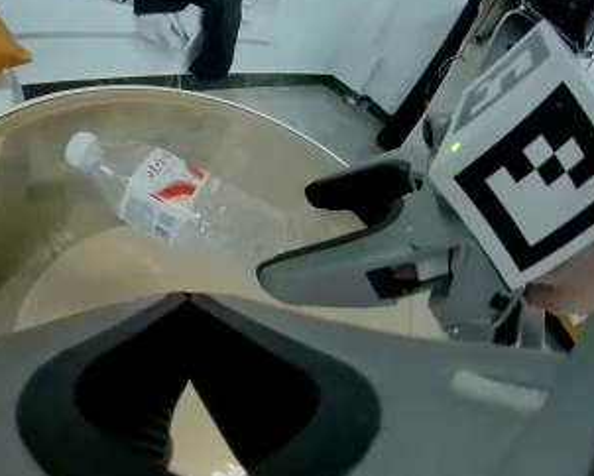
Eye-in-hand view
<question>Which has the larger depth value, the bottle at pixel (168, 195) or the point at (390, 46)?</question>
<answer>The point at (390, 46)</answer>
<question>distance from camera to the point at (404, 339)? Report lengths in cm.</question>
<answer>8.8 cm</answer>
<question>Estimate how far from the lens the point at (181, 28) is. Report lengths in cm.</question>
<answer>78.9 cm</answer>
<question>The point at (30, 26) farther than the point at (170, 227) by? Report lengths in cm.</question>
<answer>25.4 cm</answer>
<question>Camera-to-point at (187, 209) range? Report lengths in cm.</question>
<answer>19.9 cm</answer>
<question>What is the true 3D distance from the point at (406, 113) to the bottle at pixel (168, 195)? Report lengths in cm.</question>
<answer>191.6 cm</answer>
